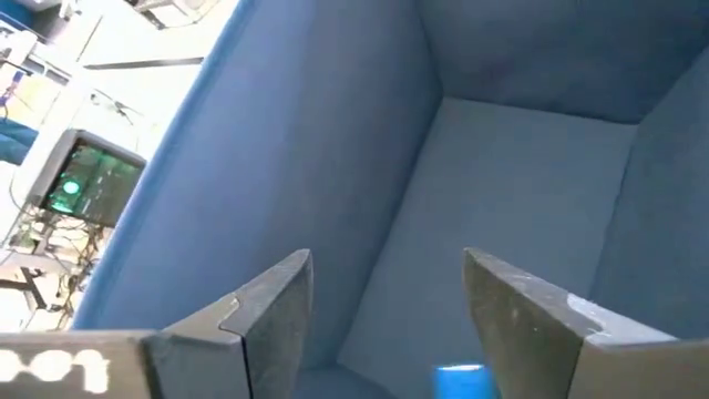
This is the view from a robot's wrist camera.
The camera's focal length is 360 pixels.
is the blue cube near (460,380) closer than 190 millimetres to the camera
No.
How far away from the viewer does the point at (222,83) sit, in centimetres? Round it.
About 20 centimetres.
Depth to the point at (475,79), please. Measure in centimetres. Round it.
About 39 centimetres.
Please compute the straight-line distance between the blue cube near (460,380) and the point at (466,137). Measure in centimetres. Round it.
About 25 centimetres.
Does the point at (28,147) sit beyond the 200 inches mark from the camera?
No.
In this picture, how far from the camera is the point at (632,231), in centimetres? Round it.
About 29 centimetres.
